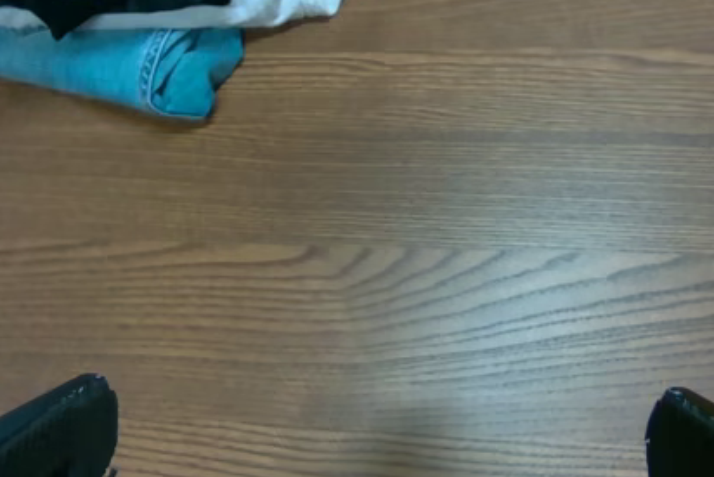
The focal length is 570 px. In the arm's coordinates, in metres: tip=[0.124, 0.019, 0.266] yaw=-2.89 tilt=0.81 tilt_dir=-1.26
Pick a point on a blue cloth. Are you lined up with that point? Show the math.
Blue cloth: at (155, 70)
Where the gripper would land if lowered straight down: (411, 415)
Error right in the picture ≈ -0.186 m
Error up in the picture ≈ 0.234 m
Picture right, in the arm's axes = (cos(yaw), sin(yaw)) = (cos(-2.89), sin(-2.89)) = (-0.969, -0.249)
Picture up, in the arm's axes = (-sin(yaw), cos(yaw)) = (0.249, -0.969)
Move = error right × picture right + error up × picture up = -0.186 × (-0.969, -0.249) + 0.234 × (0.249, -0.969) = (0.239, -0.180) m
Goal = tip + move = (0.124, 0.019) + (0.239, -0.180) = (0.363, -0.161) m
Length of the move = √(0.239² + (-0.180)²) = 0.299 m
Lined up (within 0.02 m)? 0.299 ≥ 0.02, so no
